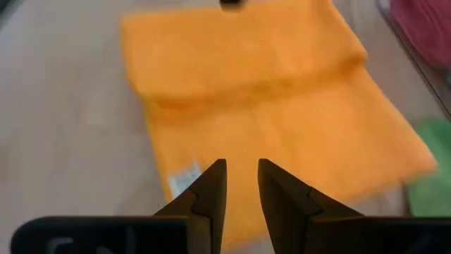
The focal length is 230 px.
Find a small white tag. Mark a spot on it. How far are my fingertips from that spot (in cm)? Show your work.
Where the fingertips would meet: pixel (245, 167), depth ≈ 10.9 cm
Small white tag: pixel (180, 180), depth ≈ 15.5 cm
Ahead = object depth − fingertip depth = 15.5 − 10.9 = 4.6 cm
Right of the fingertips ≈ -3.9 cm
Down from the fingertips ≈ 1.7 cm
Total distance = √(ahead² + right² + down²) = √(4.6² + (-3.9)² + 1.7²) = 6.3 cm
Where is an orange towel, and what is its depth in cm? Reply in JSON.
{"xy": [254, 85], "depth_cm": 18.5}
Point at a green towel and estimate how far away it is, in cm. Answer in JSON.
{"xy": [430, 190], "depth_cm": 16.0}
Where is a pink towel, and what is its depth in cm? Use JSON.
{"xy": [421, 16], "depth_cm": 21.5}
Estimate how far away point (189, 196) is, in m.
0.068
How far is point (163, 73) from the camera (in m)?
0.180
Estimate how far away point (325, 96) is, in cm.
19.3
